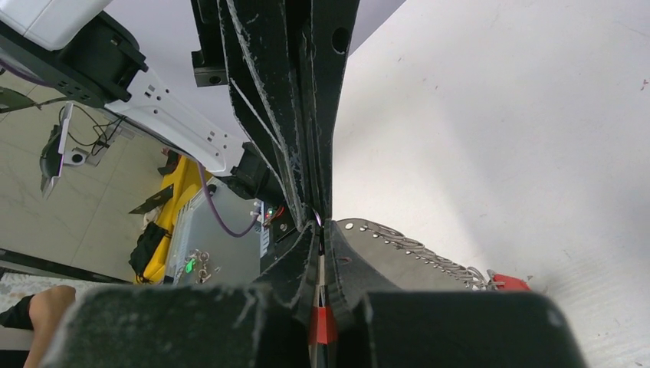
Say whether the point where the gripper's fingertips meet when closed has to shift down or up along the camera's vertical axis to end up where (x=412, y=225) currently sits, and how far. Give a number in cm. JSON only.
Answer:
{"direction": "down", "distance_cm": 3.0}

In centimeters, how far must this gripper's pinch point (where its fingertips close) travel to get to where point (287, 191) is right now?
2.4

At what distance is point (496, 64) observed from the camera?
0.43 metres

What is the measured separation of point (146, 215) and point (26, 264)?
852 mm

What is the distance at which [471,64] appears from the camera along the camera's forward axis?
463 millimetres

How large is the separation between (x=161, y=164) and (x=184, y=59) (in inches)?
112.98

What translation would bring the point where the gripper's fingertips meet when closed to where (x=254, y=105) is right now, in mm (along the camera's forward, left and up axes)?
(7, 32, 56)

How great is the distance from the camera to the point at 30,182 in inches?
93.50

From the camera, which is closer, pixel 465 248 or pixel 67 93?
pixel 465 248

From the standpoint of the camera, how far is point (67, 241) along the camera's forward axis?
93.70 inches

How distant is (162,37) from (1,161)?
2.53 metres

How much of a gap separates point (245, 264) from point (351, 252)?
0.59m

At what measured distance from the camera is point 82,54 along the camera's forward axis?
0.37m

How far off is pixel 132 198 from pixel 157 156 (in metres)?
0.56

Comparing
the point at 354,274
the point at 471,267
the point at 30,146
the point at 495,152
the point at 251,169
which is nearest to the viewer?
the point at 354,274

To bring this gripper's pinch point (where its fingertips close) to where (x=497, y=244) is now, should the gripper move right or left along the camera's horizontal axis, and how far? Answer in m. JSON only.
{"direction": "right", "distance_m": 0.173}

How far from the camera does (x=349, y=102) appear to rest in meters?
0.65

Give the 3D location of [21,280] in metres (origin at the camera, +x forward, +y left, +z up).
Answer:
(2.112, 1.959, -0.601)

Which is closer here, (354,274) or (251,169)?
(354,274)

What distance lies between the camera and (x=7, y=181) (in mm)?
2276

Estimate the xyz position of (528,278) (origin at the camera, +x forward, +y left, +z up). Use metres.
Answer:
(0.295, -0.183, -0.082)

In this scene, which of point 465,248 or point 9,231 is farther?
point 9,231

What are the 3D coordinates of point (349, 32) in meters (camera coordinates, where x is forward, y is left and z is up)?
(0.129, -0.009, 0.060)

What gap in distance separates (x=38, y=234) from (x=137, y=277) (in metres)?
0.70

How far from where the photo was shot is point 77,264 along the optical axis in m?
2.36

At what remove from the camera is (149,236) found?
2526 mm

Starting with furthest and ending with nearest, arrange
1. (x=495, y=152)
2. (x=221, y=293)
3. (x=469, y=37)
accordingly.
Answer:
(x=469, y=37) > (x=495, y=152) > (x=221, y=293)
